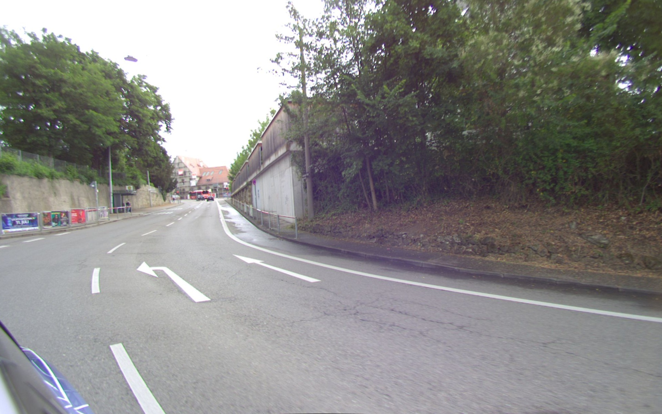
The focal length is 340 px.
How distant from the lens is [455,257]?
9.81 metres

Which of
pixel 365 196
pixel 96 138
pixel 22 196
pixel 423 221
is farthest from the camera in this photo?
pixel 96 138

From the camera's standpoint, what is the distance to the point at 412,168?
1337 cm

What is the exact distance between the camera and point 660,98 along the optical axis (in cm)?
835

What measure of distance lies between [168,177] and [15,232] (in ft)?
217

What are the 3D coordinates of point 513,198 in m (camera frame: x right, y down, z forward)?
(5.70, -0.21, 10.45)

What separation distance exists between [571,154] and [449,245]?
403 centimetres

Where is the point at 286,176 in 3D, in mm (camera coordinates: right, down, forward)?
(-2463, -1788, 21452)

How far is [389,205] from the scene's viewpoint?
47.1 ft

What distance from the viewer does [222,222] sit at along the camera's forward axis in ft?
98.2

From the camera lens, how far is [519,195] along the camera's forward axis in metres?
10.5

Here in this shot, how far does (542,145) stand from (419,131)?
346cm

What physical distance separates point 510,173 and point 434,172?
2.97 metres

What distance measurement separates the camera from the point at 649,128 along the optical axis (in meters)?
8.08

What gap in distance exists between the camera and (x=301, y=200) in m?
20.4

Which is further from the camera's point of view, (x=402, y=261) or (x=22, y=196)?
(x=22, y=196)

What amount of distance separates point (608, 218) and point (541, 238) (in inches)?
65.9

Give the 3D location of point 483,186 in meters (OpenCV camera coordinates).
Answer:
(5.02, -0.60, 10.91)

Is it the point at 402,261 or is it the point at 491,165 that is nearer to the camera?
the point at 402,261

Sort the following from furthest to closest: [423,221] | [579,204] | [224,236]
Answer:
[224,236]
[423,221]
[579,204]

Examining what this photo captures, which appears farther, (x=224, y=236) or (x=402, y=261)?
(x=224, y=236)

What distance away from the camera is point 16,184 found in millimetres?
22416

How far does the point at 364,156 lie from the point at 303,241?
4595 millimetres
